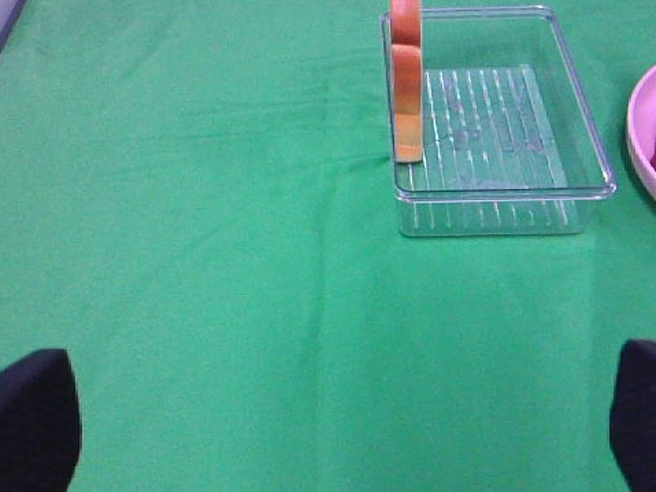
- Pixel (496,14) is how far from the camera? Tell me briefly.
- Approximately 52.0 cm.
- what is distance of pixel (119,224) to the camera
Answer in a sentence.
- Pixel (119,224) sits about 46.5 cm away.
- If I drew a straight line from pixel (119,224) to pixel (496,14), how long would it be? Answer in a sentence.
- I get 32.5 cm.
